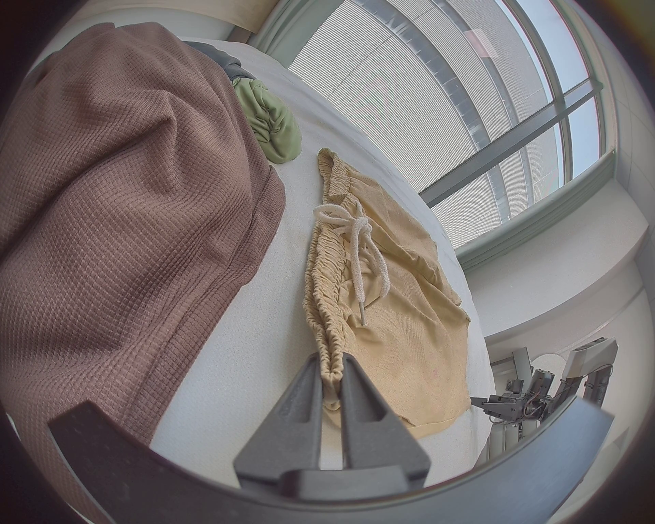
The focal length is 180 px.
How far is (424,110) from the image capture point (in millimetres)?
820

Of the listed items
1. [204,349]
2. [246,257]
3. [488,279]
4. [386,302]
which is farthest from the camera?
[488,279]

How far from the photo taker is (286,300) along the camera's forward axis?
0.121 meters

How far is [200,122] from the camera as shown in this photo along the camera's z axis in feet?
0.252

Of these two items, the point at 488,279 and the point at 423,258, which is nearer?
the point at 423,258

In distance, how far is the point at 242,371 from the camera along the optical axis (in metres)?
0.081

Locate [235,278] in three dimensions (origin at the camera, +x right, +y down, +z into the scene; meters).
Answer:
(-0.049, 0.009, 0.089)

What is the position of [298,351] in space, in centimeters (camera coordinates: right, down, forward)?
(-1.9, 5.9, 10.9)

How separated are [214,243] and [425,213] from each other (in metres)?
1.058

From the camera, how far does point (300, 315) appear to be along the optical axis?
123 mm

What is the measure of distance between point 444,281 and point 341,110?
3.744 ft

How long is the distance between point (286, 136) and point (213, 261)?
16.8 centimetres

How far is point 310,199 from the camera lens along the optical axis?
0.193 metres

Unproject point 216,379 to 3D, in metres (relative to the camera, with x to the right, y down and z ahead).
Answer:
(-0.056, 0.059, 0.070)

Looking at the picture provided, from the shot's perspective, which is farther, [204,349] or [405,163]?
[405,163]

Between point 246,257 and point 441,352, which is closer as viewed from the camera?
point 246,257

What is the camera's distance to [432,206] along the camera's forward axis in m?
1.288

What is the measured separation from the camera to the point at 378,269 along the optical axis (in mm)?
156

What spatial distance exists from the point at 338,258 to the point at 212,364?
11.1 centimetres

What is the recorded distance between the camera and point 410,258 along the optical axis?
0.231 m

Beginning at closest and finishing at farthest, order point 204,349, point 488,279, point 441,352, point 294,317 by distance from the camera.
point 204,349 < point 294,317 < point 441,352 < point 488,279

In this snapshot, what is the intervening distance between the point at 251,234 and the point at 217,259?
30 millimetres

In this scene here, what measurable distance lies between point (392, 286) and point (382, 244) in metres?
0.050
